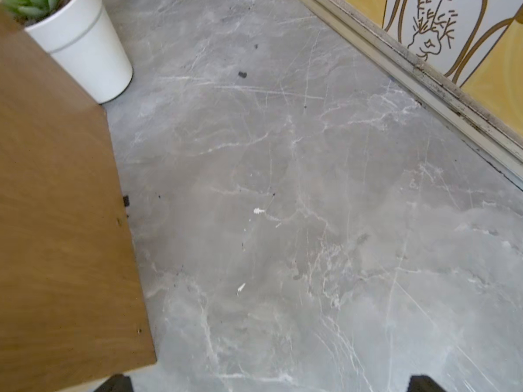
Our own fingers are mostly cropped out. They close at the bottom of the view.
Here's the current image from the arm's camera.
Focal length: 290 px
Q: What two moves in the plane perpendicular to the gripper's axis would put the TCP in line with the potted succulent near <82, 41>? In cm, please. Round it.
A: 17 left, 11 up
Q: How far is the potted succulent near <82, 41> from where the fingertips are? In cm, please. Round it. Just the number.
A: 32
